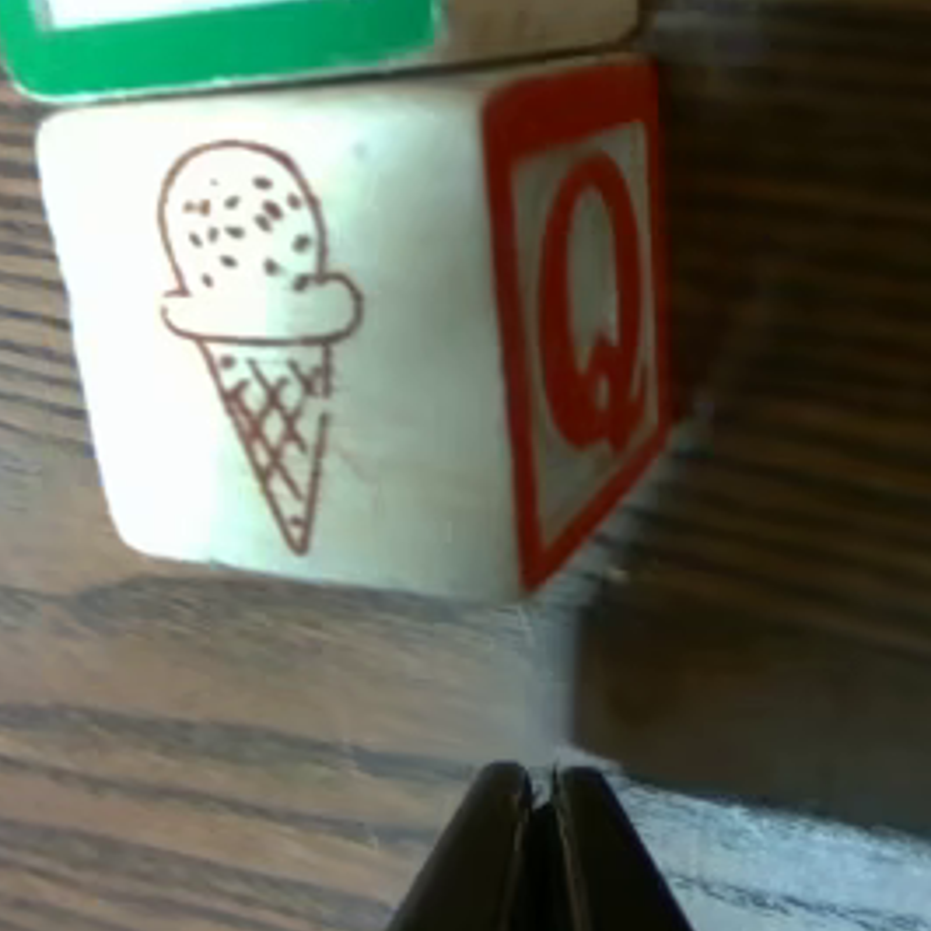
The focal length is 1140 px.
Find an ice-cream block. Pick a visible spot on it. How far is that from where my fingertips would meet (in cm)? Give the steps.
Where the fingertips would meet: pixel (533, 829), depth ≈ 9.5 cm
Ice-cream block: pixel (362, 253), depth ≈ 6.1 cm
Forward = object depth - fingertip depth = 6.1 - 9.5 = -3.4 cm
Right of the fingertips ≈ -0.9 cm
Down from the fingertips ≈ -4.3 cm
Distance = √(forward² + right² + down²) = √((-3.4)² + (-0.9)² + (-4.3)²) = 5.6 cm
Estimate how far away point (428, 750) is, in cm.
11.1
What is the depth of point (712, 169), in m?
0.082
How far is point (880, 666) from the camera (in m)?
0.090
